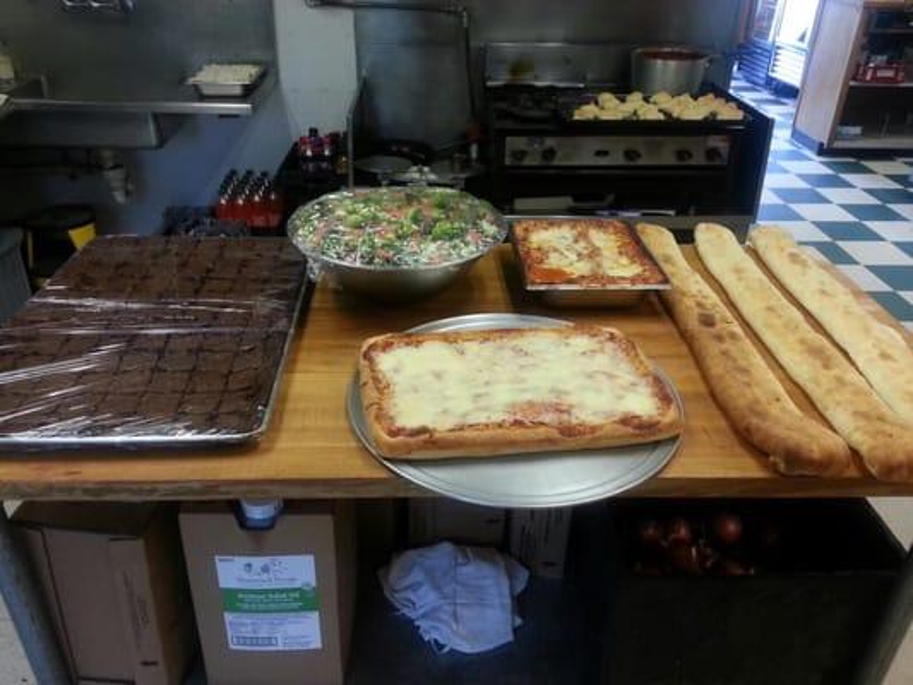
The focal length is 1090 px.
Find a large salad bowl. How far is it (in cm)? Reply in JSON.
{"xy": [394, 238], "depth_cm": 168.7}
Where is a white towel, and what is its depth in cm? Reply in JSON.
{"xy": [456, 595], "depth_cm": 195.9}
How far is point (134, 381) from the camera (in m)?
1.448
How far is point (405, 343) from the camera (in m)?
1.537
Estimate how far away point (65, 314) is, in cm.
160.3
